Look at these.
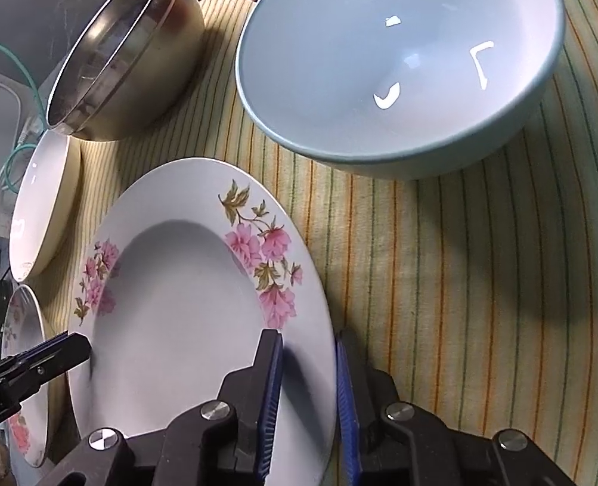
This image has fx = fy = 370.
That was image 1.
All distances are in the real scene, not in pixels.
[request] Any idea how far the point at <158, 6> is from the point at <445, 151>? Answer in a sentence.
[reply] I'd say 18.4 cm.
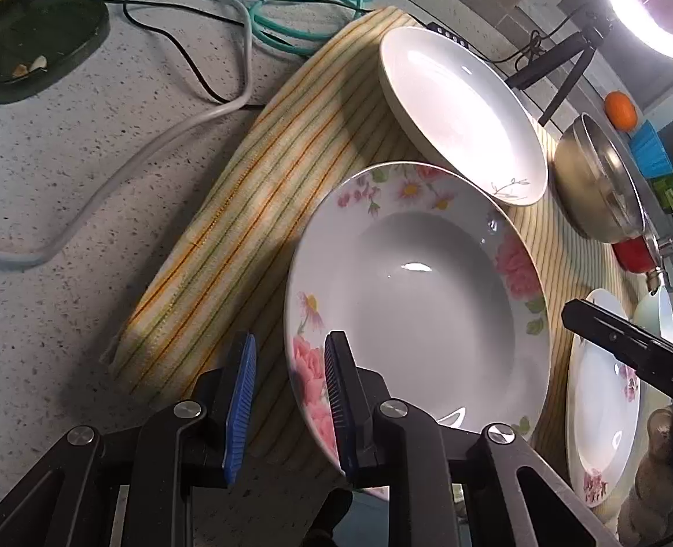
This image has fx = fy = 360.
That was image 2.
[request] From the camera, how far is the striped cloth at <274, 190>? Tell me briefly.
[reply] Roughly 17.9 cm from the viewpoint.
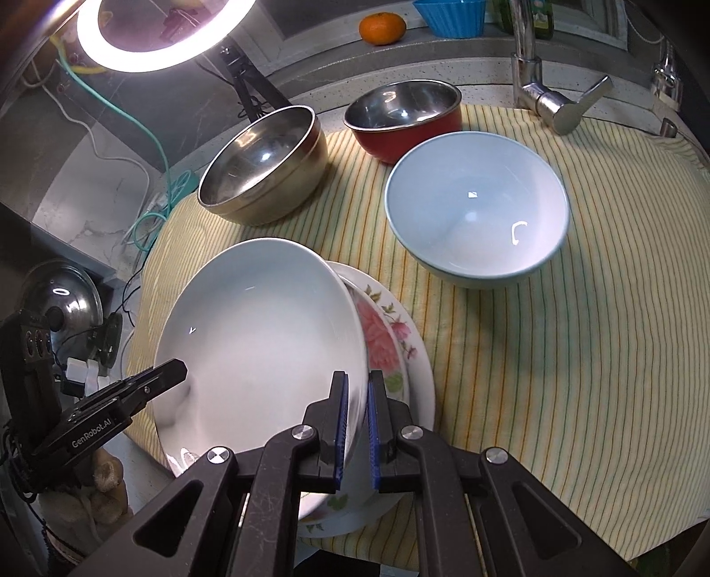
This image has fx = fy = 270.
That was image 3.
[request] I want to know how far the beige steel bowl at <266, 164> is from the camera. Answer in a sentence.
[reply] Its depth is about 26.9 cm.
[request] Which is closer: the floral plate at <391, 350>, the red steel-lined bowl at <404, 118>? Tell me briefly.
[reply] Looks like the floral plate.
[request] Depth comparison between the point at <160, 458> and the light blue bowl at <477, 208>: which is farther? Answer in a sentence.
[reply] The farther one is the point at <160, 458>.
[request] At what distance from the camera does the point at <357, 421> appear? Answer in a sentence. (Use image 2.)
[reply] It's about 7.8 cm away.
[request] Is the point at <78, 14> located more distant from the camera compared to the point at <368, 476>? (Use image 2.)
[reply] Yes.
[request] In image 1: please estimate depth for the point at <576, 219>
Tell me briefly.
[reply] 10.2 cm, roughly.
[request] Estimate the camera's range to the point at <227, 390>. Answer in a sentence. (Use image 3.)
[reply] It's roughly 17.3 cm from the lens.
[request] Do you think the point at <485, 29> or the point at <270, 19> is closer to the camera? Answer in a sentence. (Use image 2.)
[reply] That would be the point at <270, 19>.
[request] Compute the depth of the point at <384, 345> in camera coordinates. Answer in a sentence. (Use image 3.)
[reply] That's 14.6 cm.
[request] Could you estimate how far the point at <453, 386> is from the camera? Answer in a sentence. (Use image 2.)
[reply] The depth is 19.1 cm.
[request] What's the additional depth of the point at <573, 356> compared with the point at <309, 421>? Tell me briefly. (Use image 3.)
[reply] Roughly 4.7 cm.
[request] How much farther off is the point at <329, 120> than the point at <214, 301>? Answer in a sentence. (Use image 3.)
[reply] It's 18.5 cm farther away.
